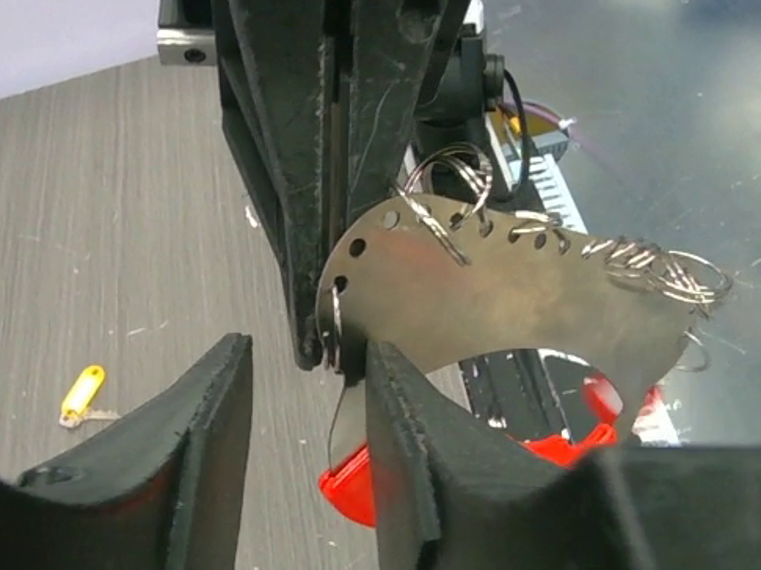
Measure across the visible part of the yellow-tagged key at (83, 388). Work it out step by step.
True span: about 5.3 cm
Opposite edges: (69, 427), (92, 366)
Apparent span = sqrt((92 - 69)^2 + (427 - 366)^2) = 65 px
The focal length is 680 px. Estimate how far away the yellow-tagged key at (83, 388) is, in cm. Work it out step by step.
Depth = focal length * true span / apparent span = 680 * 5.3 / 65 = 55.4 cm
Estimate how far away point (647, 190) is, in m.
0.563
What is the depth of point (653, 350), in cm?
19.3
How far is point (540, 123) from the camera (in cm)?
62.4
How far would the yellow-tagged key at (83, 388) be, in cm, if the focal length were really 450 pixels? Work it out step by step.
Depth = focal length * true span / apparent span = 450 * 5.3 / 65 = 36.7 cm
